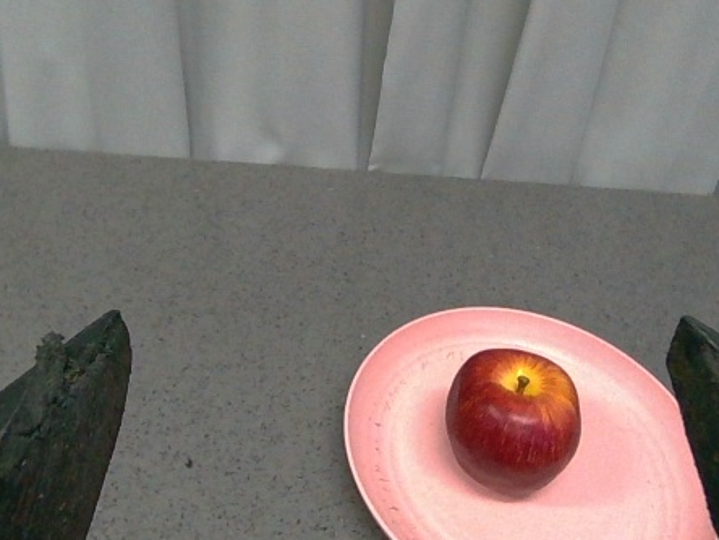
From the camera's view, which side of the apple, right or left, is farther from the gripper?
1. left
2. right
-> 2
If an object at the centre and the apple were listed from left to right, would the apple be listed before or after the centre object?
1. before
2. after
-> 2
